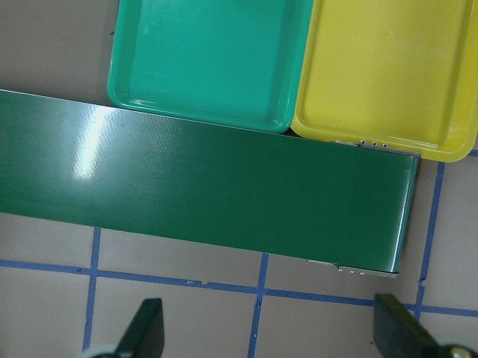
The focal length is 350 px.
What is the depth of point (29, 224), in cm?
49.6
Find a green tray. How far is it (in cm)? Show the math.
Position in the image: (219, 63)
Edge pixels: (114, 40), (300, 67)
Span in the image = √((300 − 114)² + (67 − 40)²) = 188 px
Actual span ≈ 24.8 cm
Depth = focal length × actual span / span in the image = 350 × 24.8 / 188 = 46.2 cm
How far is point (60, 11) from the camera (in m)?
0.475
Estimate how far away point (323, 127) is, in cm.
48.7
